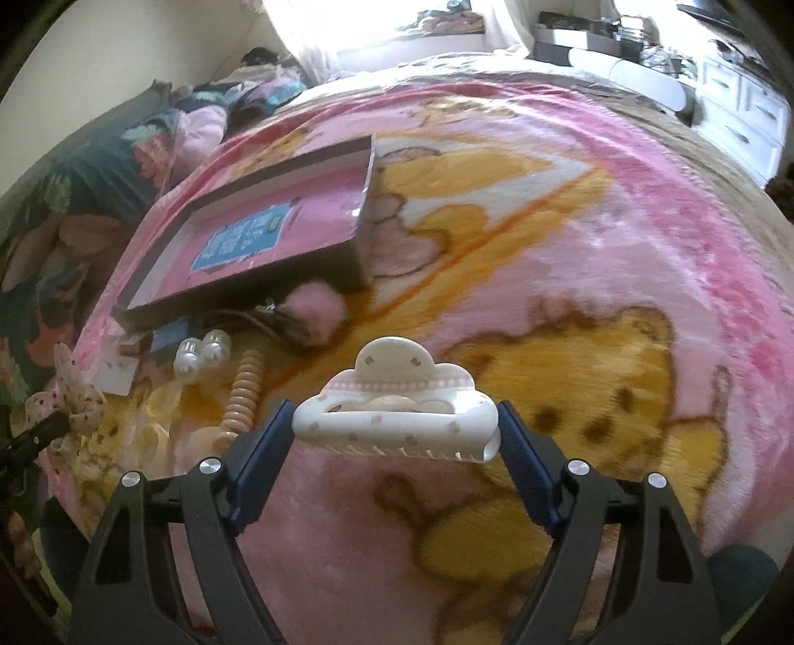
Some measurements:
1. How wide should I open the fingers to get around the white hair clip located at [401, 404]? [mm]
41
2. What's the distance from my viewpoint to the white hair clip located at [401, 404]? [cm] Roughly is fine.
10
